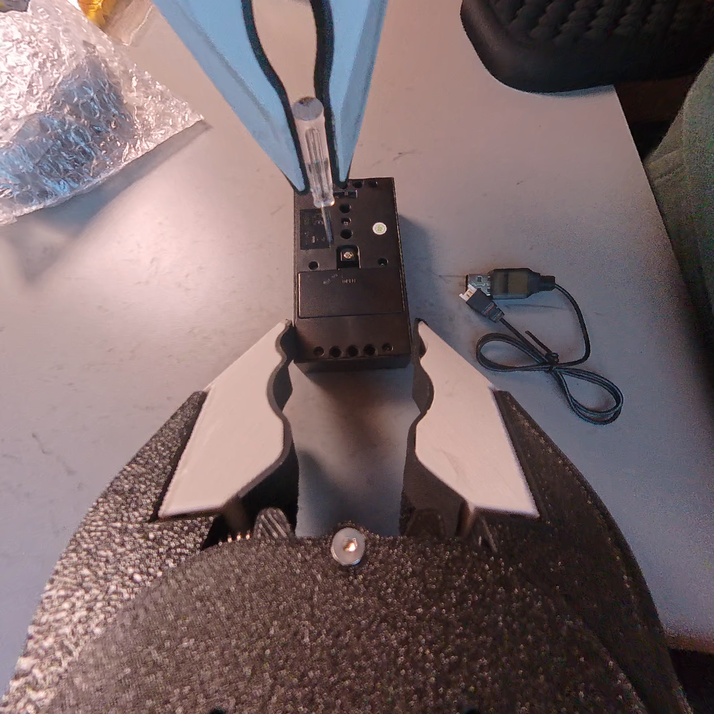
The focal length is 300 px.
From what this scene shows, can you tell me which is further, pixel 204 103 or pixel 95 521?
pixel 204 103

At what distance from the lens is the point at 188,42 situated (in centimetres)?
7.2

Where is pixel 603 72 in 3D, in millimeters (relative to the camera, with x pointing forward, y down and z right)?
(208, -198, 171)

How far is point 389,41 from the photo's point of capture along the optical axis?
0.23 meters

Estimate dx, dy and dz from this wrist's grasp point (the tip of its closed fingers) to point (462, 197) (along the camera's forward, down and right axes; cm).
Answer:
(3.9, -8.8, 6.7)

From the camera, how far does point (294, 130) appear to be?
3.44 inches

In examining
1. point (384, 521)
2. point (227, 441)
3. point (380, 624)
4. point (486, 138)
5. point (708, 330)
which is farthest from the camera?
point (486, 138)

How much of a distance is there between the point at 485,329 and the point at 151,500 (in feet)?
0.53

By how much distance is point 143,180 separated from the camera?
19.7cm

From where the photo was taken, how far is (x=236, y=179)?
0.646 ft

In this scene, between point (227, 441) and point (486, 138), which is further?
point (486, 138)

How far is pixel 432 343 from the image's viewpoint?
0.387 ft

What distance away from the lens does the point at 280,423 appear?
0.266ft

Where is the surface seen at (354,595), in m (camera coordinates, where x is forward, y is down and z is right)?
(0.046, 0.037, 0.000)

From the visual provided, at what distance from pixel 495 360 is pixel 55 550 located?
235 mm

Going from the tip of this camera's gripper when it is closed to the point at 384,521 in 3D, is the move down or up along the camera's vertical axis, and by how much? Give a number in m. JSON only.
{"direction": "down", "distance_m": 0.092}

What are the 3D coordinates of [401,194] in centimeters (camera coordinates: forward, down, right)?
(19.3, -10.5, 2.9)

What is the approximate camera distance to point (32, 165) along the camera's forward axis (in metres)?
0.17

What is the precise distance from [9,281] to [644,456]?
14.24 inches

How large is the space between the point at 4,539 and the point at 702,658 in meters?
0.31

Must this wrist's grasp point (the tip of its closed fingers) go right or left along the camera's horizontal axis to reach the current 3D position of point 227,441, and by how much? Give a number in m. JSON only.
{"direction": "left", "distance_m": 0.033}

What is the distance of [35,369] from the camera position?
16.2 cm

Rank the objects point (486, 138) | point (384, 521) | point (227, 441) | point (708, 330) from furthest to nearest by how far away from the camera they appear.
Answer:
point (486, 138) > point (708, 330) > point (384, 521) > point (227, 441)

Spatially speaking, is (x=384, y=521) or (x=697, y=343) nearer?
(x=384, y=521)

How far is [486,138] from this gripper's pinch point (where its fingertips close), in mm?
169

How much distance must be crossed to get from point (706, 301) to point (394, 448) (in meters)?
0.19

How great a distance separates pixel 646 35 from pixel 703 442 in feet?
0.88
